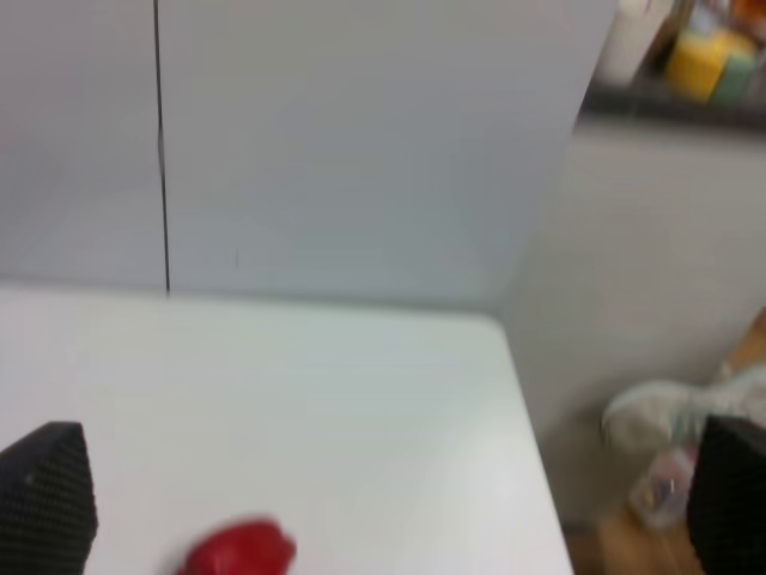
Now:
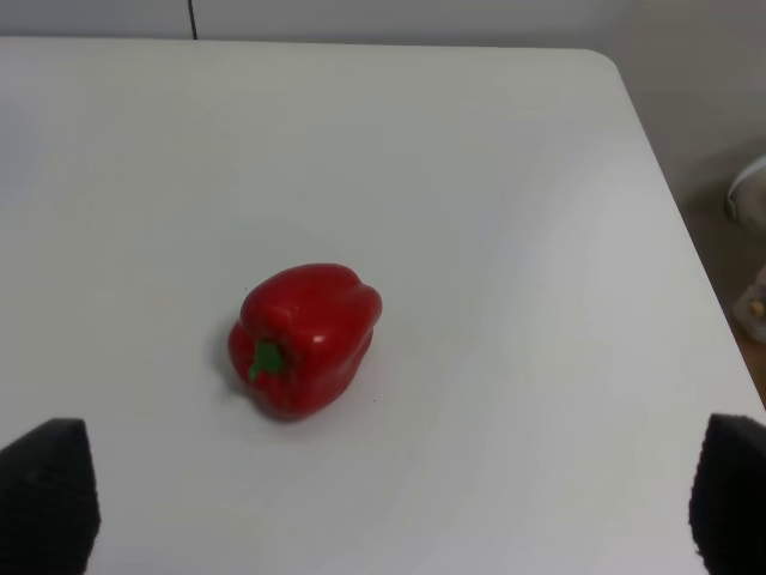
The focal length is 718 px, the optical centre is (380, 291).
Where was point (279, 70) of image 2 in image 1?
[238, 319]
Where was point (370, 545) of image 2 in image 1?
out of view
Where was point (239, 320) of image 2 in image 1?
[183, 565]
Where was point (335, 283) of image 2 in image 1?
[263, 538]
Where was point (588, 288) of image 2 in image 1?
[463, 536]
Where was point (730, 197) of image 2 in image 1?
[604, 424]
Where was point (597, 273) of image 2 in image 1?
[472, 523]
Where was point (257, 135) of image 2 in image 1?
[214, 381]
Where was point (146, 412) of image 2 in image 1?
out of view
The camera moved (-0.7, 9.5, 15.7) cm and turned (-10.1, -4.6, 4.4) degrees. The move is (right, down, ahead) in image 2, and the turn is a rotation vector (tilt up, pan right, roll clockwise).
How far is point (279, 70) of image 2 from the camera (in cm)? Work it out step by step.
In image 1: (238, 319)
Lens distortion: small
Without the rotation = (238, 319) rotated by (10.1, 4.6, -4.4) degrees = (294, 201)
Disparity in y = 201 - 70 = 131 px
Pixels from centre = 201 - 291 = -90 px
Depth = (focal length * move down - pixels from centre * move ahead) / disparity = (718 * 9.5 - (-90) * 15.7) / 131 = (6821 - (-1413)) / 131 = 8234 / 131 = 62.9 cm
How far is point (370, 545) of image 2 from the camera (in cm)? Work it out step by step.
In image 1: out of view, so can't triangulate
Estimated depth ~ 37.3 cm
